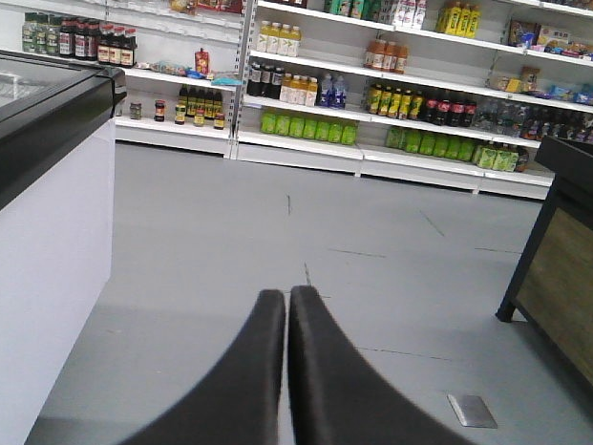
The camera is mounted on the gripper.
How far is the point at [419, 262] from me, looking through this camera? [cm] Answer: 240.1 cm
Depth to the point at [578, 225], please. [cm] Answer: 163.2 cm
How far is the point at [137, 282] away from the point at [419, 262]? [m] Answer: 1.374 m
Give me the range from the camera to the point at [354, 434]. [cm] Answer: 7.2 cm
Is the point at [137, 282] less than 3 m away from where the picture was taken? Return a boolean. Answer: true
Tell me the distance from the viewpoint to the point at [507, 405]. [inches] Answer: 60.2 in
